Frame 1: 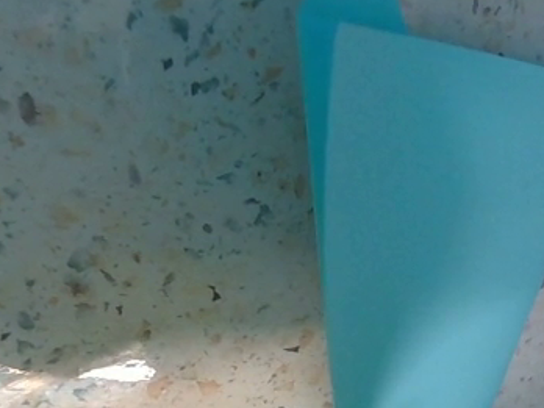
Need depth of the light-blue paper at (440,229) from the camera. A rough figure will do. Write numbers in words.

eleven centimetres

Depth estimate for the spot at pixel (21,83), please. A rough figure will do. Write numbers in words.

eight centimetres

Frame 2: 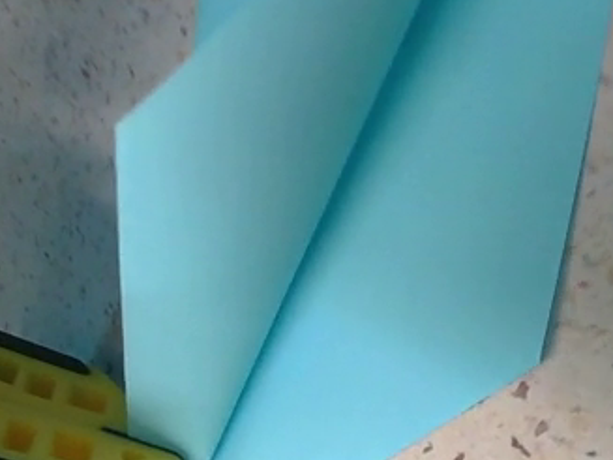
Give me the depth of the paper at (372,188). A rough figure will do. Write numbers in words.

sixteen centimetres

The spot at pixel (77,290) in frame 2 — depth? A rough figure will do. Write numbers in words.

twenty-two centimetres

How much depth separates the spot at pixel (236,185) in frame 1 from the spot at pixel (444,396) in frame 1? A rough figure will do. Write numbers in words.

four centimetres

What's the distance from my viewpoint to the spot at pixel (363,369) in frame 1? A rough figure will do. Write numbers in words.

twelve centimetres

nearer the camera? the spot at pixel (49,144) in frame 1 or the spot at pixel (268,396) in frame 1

the spot at pixel (49,144) in frame 1

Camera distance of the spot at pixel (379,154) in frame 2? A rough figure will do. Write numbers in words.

fifteen centimetres

